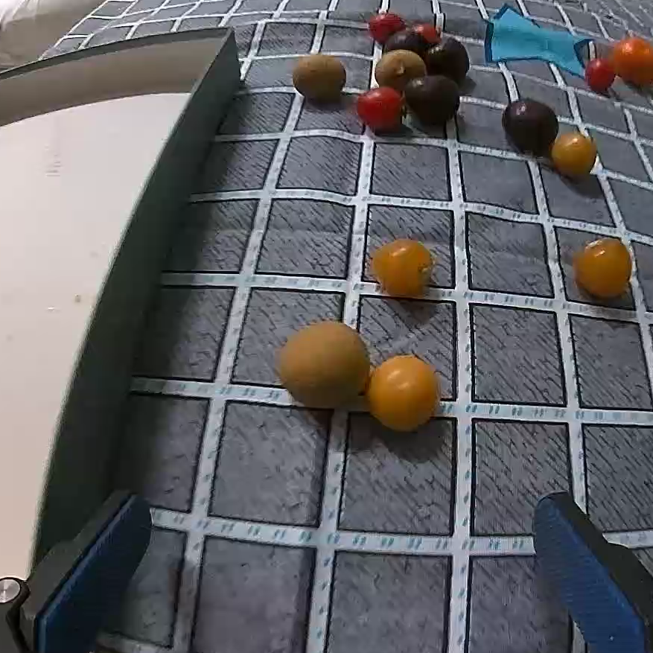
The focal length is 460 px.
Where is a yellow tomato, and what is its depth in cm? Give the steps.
Pixel: (402, 391)
Endpoints: (403, 355), (403, 432)
Apparent span = 432 - 355 = 77 px
Real span ~ 2.2 cm
Depth = focal length * real span / apparent span = 460 * 2.2 / 77 = 13.1 cm
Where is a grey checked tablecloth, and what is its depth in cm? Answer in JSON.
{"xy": [409, 486], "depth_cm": 13.3}
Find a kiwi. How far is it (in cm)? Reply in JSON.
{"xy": [324, 363], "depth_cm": 12.9}
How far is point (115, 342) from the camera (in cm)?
13.1
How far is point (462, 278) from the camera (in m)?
0.164
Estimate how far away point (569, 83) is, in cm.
22.9
